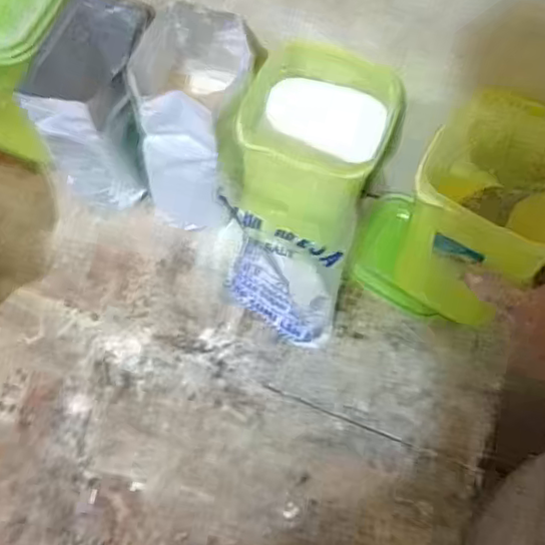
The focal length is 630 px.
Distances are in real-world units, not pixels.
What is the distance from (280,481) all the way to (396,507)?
85 mm

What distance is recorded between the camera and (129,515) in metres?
0.450

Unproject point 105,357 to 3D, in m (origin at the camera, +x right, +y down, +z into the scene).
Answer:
(-0.131, 0.067, 0.493)

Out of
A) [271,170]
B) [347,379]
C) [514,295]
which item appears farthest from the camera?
[347,379]

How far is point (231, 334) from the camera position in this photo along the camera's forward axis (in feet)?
1.661

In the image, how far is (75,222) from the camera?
1.750 feet

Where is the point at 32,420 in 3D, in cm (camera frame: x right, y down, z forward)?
(-18.1, 11.1, 47.1)

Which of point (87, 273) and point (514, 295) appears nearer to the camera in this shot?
point (514, 295)

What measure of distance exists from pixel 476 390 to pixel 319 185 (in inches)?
7.92

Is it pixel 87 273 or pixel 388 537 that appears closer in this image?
pixel 388 537

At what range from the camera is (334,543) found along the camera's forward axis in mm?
453

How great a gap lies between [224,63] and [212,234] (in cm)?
14.2

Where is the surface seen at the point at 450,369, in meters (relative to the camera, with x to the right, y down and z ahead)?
(0.140, 0.076, 0.509)

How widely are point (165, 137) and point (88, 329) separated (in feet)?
0.553

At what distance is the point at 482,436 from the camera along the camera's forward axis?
488 mm

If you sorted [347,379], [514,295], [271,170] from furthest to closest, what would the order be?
[347,379]
[271,170]
[514,295]

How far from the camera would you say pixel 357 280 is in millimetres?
527

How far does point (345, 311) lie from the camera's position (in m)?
0.524

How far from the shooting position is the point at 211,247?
53.5cm

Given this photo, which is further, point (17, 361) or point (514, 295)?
point (17, 361)

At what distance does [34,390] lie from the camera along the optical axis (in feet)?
1.574

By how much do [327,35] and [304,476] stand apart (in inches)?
12.36

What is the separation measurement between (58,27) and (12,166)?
0.532ft
